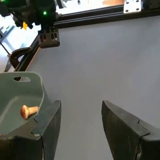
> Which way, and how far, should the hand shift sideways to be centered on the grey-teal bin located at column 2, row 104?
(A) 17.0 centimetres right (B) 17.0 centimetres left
B
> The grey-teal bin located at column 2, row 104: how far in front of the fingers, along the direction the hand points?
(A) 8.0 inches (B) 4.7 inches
A
